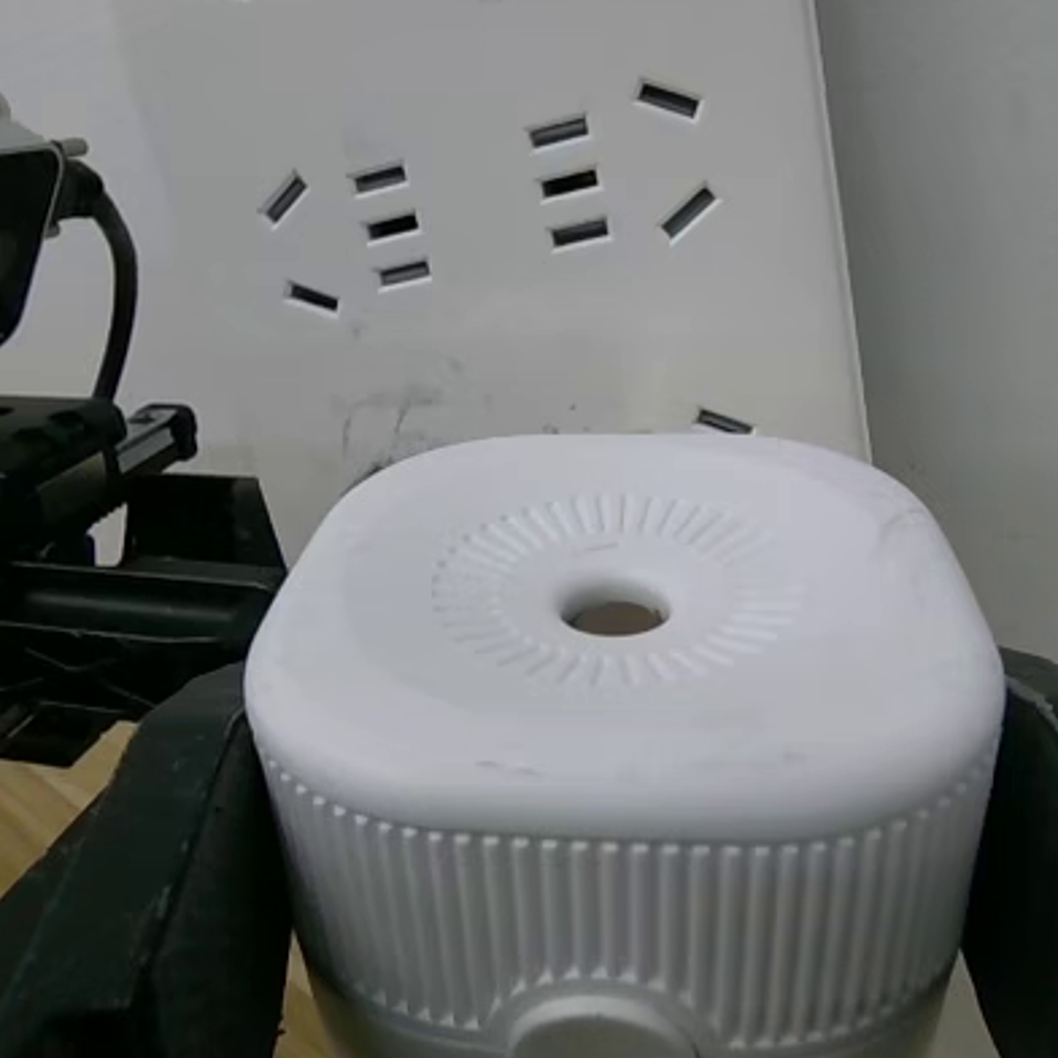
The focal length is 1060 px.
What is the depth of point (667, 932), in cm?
6.6
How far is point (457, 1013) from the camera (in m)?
0.073
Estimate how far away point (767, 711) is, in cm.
7.0
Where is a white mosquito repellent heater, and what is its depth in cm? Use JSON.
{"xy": [622, 727], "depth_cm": 6.8}
